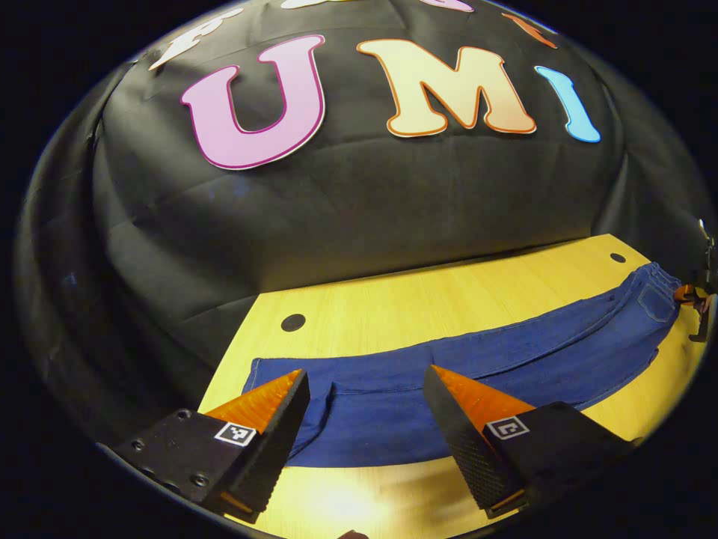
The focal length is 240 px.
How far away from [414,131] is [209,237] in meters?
0.294

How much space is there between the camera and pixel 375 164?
9.24 inches

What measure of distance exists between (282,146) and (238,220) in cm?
11.7

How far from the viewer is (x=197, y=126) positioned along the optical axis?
0.578 ft

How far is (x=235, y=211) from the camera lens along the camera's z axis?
0.258 meters

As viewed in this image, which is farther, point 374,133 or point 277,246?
point 277,246

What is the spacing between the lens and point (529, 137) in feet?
0.668

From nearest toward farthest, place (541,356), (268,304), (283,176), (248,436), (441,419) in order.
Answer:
1. (248,436)
2. (441,419)
3. (541,356)
4. (283,176)
5. (268,304)

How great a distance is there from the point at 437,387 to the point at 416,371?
0.078 metres

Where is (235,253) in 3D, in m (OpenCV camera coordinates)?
(-0.169, -0.026, 0.298)

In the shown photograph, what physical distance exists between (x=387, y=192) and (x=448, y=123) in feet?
0.384

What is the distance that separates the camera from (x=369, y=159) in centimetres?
23.0

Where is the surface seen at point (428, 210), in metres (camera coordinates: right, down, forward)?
(0.084, -0.082, 0.275)

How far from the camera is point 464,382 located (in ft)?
0.348

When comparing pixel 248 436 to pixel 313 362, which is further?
pixel 313 362

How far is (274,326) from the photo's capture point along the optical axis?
28.9 centimetres

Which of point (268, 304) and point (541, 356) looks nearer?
point (541, 356)

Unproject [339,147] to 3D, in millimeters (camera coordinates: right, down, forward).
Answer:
(-20, -144, 220)

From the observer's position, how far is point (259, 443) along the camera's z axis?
6.0 cm

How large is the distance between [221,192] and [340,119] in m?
0.166

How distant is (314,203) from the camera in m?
0.261

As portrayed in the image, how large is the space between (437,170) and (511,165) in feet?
0.353

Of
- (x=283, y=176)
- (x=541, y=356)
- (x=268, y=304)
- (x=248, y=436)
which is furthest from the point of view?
(x=268, y=304)
